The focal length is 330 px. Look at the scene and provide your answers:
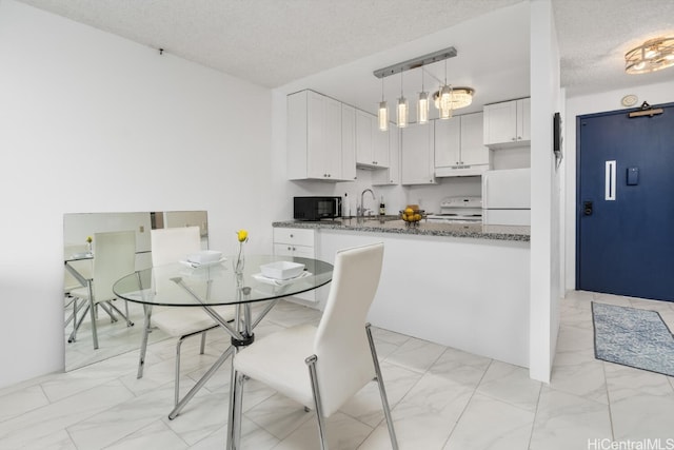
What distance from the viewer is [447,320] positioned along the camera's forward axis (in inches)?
103

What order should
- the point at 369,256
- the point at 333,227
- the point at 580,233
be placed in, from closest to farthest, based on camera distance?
the point at 369,256, the point at 333,227, the point at 580,233

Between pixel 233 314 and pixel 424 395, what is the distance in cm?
127

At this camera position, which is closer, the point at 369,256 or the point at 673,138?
the point at 369,256

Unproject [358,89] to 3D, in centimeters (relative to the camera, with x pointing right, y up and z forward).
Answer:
(24, 153, 369)

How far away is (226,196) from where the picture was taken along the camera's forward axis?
3309 mm

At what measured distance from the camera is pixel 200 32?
8.08 feet

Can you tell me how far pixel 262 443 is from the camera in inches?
62.6

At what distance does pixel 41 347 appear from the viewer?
2230mm

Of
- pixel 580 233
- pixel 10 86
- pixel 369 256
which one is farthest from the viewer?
pixel 580 233

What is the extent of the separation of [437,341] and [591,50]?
109 inches

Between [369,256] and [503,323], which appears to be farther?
[503,323]

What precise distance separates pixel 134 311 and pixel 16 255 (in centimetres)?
86

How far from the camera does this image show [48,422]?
1747mm

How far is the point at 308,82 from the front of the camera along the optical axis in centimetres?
352

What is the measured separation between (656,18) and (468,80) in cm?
140

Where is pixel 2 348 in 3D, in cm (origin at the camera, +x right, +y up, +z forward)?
(-213, -79, 208)

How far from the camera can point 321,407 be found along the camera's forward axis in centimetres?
118

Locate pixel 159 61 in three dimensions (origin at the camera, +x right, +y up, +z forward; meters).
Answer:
(-1.50, 1.38, 2.77)

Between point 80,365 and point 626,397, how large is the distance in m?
3.54

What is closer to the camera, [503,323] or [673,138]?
[503,323]

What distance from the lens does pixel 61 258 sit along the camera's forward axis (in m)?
2.31

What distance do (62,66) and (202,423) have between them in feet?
8.26
